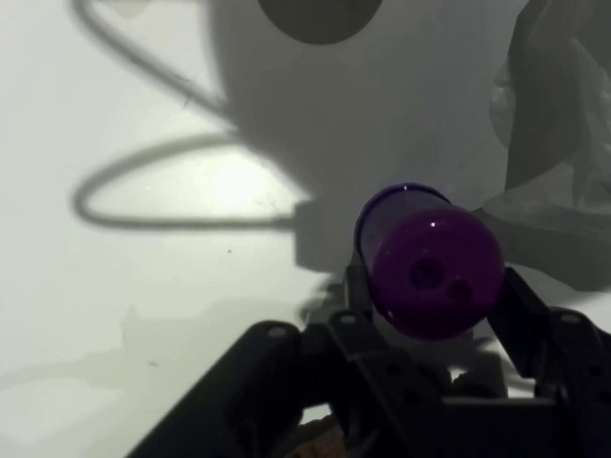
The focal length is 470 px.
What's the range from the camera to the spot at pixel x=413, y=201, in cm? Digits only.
17.0

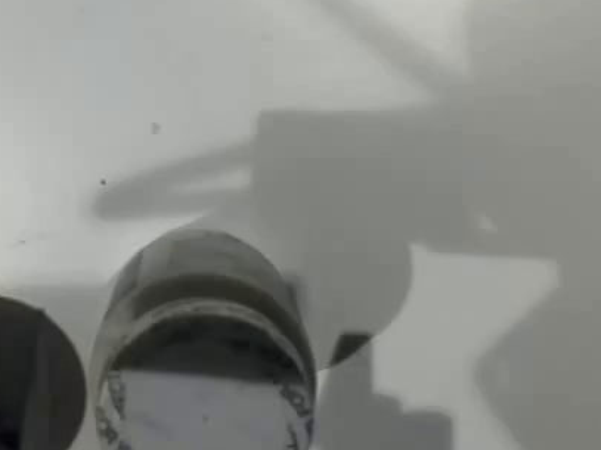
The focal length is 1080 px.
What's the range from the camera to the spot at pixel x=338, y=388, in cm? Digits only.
28.4

